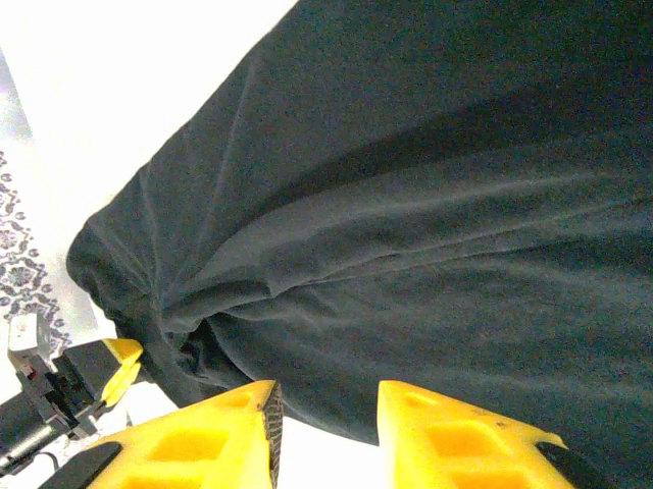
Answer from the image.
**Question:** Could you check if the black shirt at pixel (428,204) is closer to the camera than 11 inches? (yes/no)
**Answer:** yes

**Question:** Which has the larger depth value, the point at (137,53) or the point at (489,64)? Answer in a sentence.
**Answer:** The point at (137,53) is further away.

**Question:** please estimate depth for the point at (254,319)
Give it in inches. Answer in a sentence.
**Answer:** The point at (254,319) sits about 10.9 inches away.

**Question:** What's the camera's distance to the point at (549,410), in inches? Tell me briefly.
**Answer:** Close to 6.2 inches.

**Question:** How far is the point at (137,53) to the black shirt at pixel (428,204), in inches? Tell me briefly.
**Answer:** About 10.9 inches apart.

